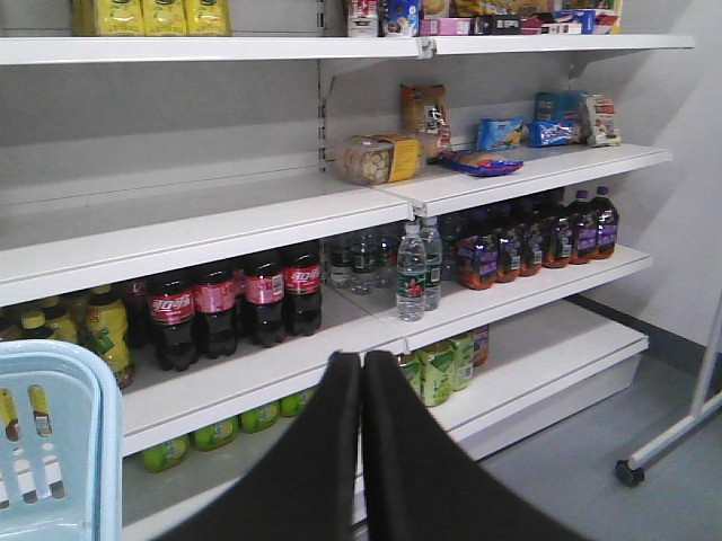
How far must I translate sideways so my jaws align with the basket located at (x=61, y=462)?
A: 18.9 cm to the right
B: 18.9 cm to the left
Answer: B
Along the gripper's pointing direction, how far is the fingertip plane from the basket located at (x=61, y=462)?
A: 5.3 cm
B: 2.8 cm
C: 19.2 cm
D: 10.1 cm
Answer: C
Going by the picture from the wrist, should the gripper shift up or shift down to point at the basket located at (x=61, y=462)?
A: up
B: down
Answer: B
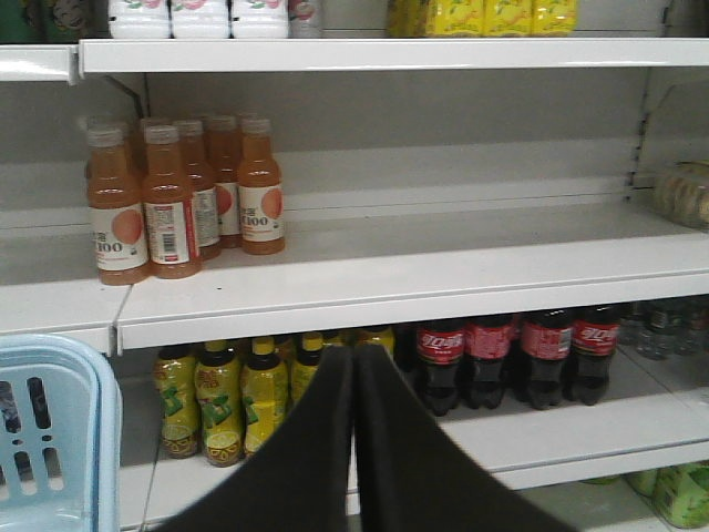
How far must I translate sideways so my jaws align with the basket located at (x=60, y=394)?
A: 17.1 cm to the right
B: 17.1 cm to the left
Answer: B
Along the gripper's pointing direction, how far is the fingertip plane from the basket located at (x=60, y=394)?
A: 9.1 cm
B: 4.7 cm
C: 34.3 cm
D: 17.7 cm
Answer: D
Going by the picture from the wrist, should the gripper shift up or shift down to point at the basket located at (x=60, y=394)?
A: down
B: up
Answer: A
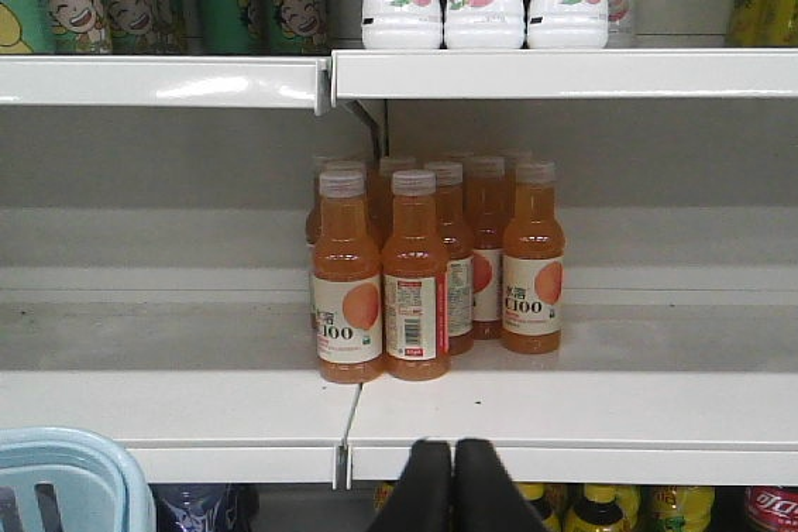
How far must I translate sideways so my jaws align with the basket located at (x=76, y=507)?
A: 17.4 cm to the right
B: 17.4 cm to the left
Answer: B
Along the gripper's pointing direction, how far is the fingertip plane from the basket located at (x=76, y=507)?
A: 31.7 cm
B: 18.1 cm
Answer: B
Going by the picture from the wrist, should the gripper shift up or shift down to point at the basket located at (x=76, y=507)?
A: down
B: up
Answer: A
